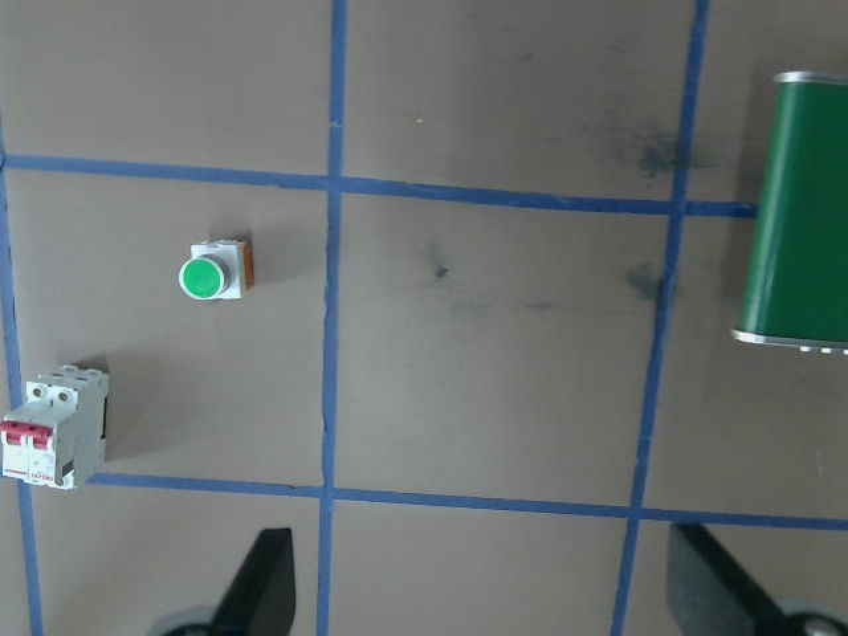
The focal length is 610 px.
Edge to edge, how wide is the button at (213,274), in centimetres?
~2.8cm.
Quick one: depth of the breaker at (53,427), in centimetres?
~40.2cm.
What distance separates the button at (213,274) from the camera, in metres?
~0.386m.
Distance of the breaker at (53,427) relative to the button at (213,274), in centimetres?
~15.1cm.
